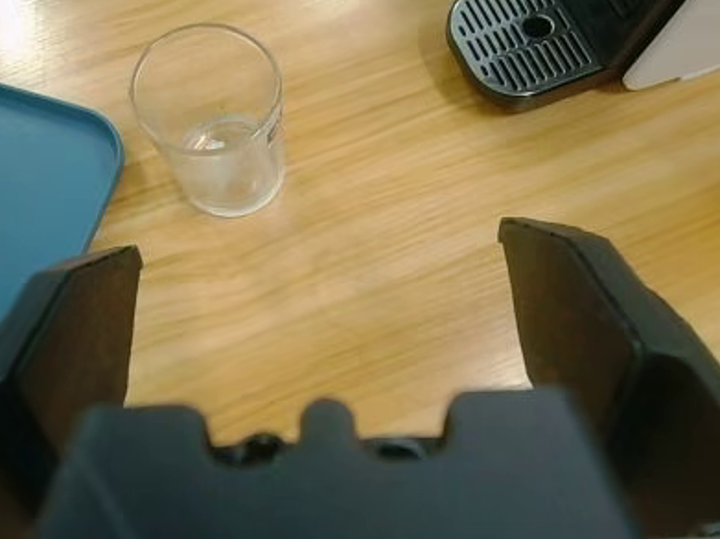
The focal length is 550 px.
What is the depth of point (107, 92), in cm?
35.4
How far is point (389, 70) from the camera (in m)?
0.359
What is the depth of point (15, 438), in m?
0.080
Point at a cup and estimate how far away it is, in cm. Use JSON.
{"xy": [209, 87], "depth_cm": 33.4}
